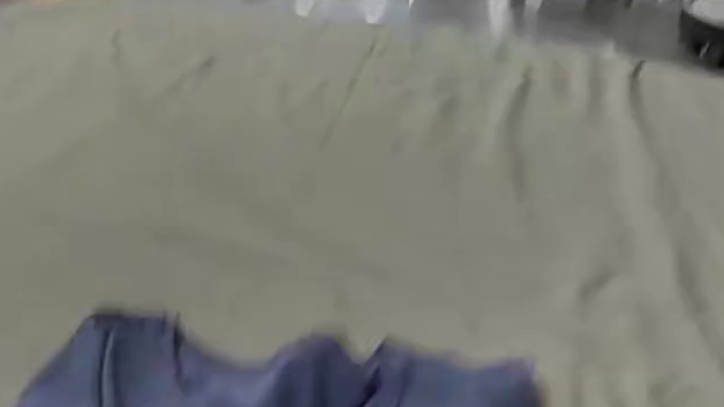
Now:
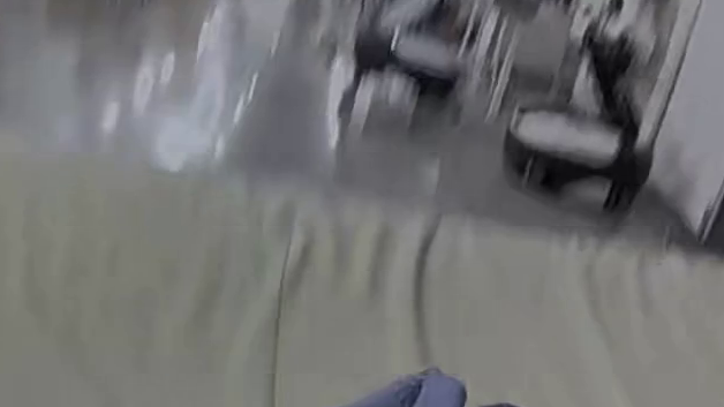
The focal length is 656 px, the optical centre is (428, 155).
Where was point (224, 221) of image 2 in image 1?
[446, 61]
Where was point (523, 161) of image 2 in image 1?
[700, 41]
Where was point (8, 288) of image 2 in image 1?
[259, 109]
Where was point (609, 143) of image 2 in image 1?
out of view
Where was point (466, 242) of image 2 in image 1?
[670, 77]
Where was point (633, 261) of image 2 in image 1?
out of view
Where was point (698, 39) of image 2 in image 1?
out of view
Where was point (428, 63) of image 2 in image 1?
out of view
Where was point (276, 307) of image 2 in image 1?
[510, 120]
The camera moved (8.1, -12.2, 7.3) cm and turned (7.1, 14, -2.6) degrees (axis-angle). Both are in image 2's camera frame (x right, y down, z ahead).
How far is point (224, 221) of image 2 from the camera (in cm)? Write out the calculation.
Match in image 1: (446, 61)
Lens distortion: too large to triangulate
Estimated depth ≈ 91.9 cm
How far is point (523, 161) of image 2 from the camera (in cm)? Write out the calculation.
Match in image 1: (700, 41)
Lens distortion: too large to triangulate
Estimated depth ≈ 311.9 cm
